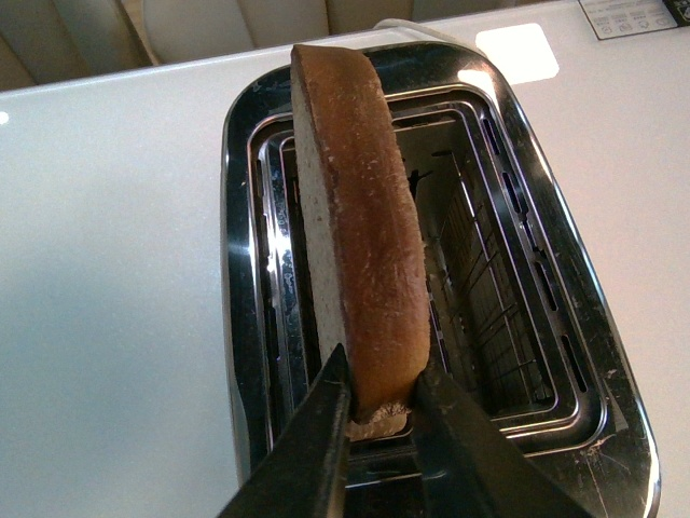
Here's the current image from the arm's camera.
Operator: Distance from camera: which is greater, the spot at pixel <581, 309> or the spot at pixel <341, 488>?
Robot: spot at pixel <581, 309>
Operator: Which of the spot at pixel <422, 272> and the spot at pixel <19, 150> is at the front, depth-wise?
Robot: spot at pixel <422, 272>
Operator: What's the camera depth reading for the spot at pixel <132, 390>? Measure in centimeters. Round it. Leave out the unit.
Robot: 35
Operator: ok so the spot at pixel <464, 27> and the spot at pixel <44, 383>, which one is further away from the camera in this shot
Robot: spot at pixel <464, 27>
